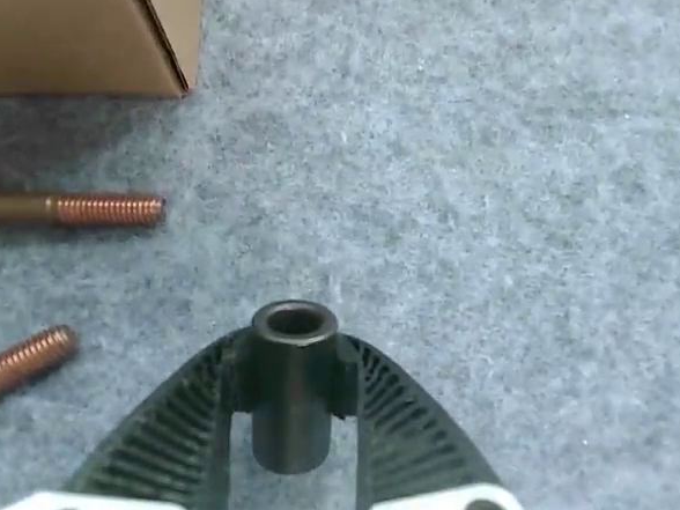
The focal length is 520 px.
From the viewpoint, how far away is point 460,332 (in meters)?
0.139

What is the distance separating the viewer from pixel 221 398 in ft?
0.326

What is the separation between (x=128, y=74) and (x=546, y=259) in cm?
12.5

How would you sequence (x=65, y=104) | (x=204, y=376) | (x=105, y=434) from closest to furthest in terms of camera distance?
(x=204, y=376) < (x=105, y=434) < (x=65, y=104)

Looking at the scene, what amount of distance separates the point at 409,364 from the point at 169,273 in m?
0.068

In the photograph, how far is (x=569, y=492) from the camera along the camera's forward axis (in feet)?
0.426

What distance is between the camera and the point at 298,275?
0.466 ft

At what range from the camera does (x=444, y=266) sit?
14.3 cm

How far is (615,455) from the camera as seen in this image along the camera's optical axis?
0.433 feet

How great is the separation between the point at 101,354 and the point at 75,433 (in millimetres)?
20

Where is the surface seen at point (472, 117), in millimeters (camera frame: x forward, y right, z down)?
(154, 39, -40)

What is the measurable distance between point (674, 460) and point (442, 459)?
0.082m

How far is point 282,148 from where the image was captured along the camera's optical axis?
0.496 feet

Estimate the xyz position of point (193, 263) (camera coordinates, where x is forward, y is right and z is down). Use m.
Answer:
(0.143, -0.040, 0.002)

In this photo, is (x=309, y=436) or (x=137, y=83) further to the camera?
(x=137, y=83)

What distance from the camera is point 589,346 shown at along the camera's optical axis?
139mm

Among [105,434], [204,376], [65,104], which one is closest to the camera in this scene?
[204,376]

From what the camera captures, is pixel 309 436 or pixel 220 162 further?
pixel 220 162

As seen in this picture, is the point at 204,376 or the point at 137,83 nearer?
the point at 204,376

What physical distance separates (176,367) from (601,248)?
118mm

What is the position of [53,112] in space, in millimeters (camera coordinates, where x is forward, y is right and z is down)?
(154, -84, -42)

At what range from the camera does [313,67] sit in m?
0.158

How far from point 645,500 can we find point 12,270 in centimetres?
17.2
